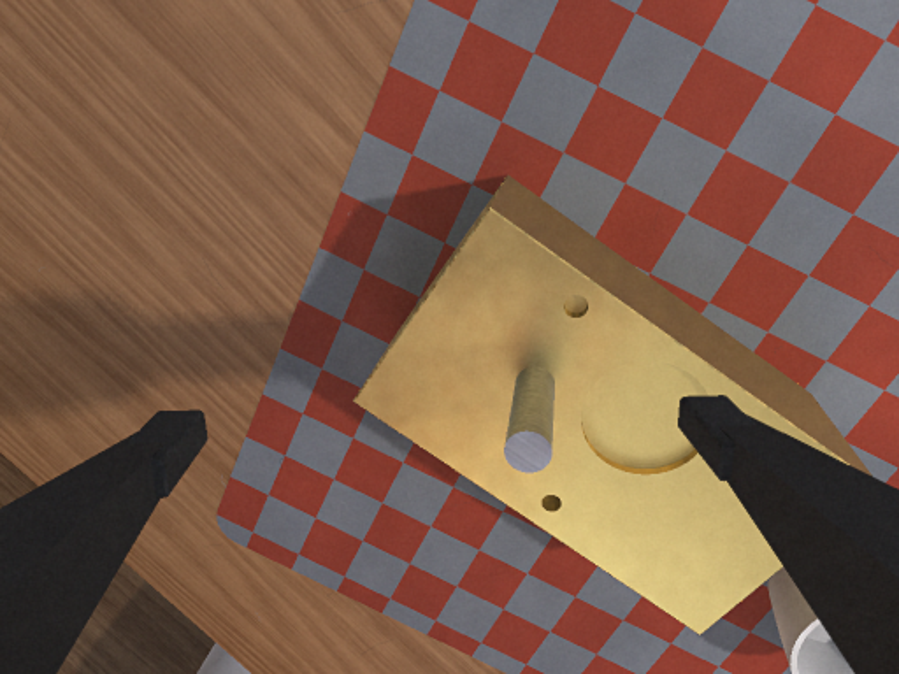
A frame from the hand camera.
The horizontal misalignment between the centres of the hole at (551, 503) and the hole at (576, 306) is 66 millimeters.
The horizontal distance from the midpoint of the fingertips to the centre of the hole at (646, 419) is 57 millimeters.
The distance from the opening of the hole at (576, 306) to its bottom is 4 millimeters.
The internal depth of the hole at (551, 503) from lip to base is 5 millimeters.
